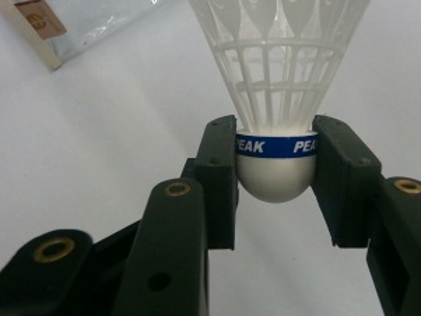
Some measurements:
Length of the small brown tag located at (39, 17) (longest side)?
2.8 centimeters
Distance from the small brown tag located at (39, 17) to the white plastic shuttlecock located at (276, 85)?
20.3 centimeters
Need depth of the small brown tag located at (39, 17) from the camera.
20.5 centimeters
